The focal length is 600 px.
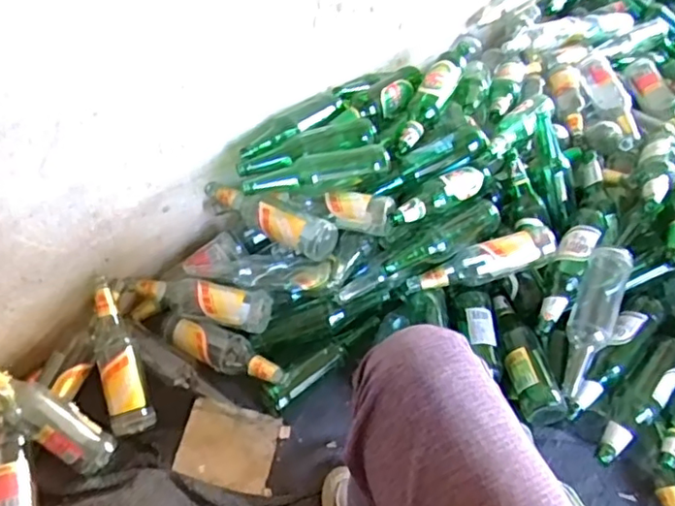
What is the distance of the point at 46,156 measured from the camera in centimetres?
81.9

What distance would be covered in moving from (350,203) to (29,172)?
492 millimetres

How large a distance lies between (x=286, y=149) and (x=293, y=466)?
1.754 feet

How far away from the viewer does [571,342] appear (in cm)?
101.5

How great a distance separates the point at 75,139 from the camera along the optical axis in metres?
0.834

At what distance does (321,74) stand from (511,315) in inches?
22.92

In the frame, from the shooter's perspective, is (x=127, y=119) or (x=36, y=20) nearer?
(x=36, y=20)

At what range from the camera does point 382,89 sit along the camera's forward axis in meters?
1.190

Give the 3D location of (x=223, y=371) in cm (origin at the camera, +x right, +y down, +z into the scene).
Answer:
(-19.3, 20.1, 101.6)

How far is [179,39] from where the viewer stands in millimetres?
866

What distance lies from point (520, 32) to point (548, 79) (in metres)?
0.166

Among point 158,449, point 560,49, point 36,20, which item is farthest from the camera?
point 560,49

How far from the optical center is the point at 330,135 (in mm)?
1078

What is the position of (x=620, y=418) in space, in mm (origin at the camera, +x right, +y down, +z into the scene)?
(443, 259, 955)

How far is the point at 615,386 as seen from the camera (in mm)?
1008

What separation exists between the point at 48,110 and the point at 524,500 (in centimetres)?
71.7

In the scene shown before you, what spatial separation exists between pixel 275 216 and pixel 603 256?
1.846ft

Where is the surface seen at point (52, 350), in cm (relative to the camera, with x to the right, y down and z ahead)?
(-48.1, 16.5, 100.8)

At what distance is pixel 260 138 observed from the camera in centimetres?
109.9

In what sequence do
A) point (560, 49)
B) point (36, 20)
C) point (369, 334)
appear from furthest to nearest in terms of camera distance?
point (560, 49) → point (369, 334) → point (36, 20)

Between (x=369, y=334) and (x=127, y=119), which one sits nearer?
(x=127, y=119)

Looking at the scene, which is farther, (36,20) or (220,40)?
(220,40)

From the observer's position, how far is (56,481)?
929 millimetres
